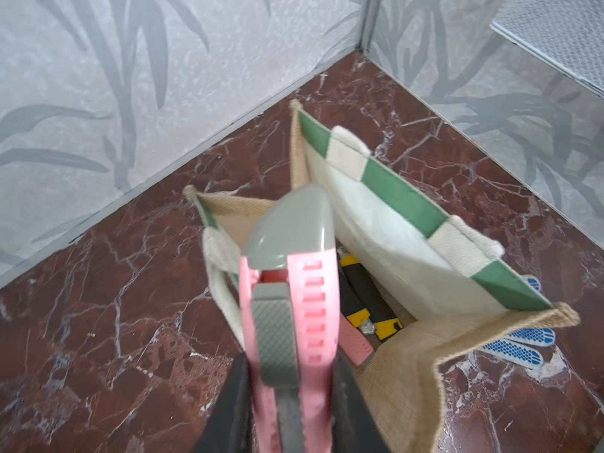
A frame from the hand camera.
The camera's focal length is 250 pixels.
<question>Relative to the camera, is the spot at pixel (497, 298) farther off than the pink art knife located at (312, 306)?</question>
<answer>yep</answer>
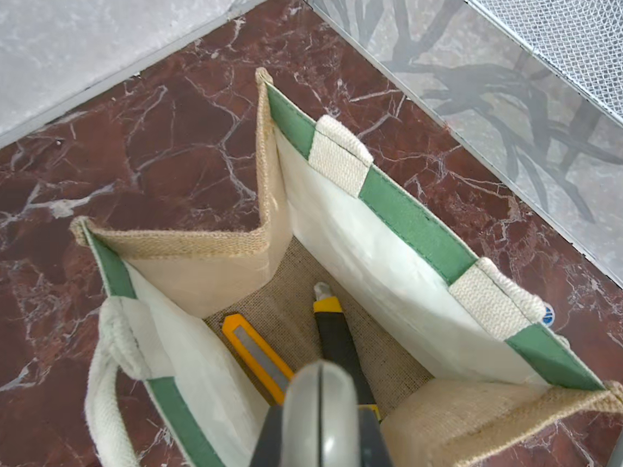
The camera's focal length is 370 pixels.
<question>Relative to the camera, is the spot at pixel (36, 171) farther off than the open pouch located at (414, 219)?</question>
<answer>yep</answer>
